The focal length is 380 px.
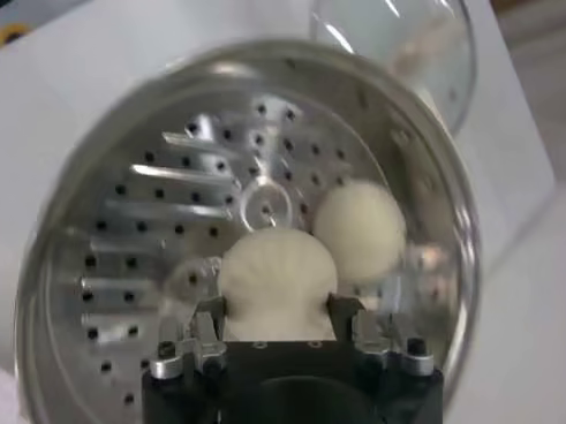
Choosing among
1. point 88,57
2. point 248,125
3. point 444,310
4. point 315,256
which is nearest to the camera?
point 315,256

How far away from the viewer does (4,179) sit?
327 mm

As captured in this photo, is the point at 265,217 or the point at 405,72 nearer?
the point at 265,217

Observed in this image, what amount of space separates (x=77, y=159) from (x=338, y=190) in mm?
184

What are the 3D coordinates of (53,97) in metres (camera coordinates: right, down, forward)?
(-0.213, -0.106, 0.343)

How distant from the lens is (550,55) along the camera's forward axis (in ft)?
3.88

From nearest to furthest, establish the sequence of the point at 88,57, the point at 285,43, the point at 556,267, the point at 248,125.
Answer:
the point at 285,43, the point at 248,125, the point at 88,57, the point at 556,267

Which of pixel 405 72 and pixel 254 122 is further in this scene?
pixel 405 72

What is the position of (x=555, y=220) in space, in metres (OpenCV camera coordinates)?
(0.448, 0.015, 0.651)

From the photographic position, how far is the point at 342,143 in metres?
0.31

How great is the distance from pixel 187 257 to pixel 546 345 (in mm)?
484

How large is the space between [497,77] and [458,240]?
451 mm

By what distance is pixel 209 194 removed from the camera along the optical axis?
262 mm

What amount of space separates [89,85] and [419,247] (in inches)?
13.17

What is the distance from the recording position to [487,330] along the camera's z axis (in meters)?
0.55

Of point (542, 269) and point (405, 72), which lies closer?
point (405, 72)

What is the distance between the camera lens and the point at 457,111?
576 mm

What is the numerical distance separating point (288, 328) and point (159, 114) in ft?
0.51

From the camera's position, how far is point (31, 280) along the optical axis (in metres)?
0.16

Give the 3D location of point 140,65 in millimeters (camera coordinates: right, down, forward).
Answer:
(-144, -148, 378)

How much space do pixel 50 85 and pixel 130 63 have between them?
0.08m

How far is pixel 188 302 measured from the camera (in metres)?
0.26

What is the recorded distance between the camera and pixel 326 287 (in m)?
0.23
